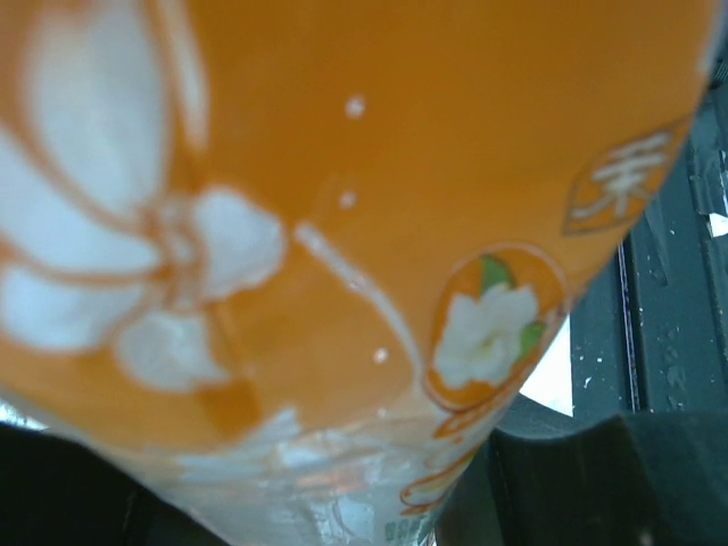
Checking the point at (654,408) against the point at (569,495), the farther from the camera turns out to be the point at (654,408).
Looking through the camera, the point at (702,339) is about 24.5 cm away.
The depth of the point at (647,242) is 27.1 cm.
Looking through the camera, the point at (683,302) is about 25.4 cm away.
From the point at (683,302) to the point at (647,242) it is 4.1 cm.
